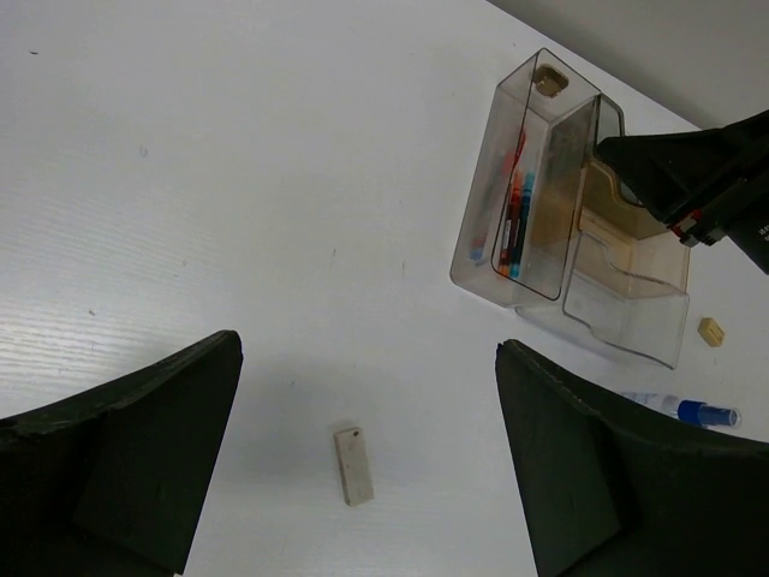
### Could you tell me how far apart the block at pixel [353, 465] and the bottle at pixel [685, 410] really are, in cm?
28.9 centimetres

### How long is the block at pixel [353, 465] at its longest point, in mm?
59 millimetres

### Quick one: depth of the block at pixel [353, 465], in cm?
35.3 centimetres

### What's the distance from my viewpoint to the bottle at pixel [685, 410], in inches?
15.9 inches

